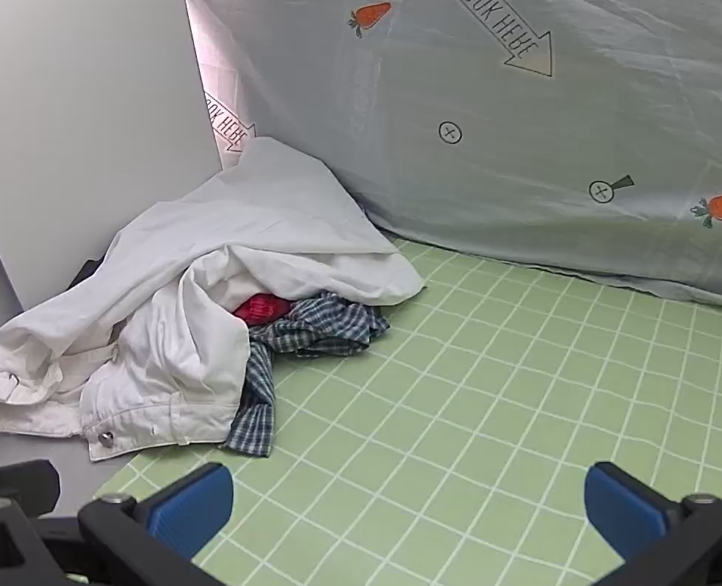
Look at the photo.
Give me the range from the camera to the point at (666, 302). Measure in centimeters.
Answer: Approximately 55.7 cm
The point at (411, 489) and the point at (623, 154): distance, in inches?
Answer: Approximately 15.9 in
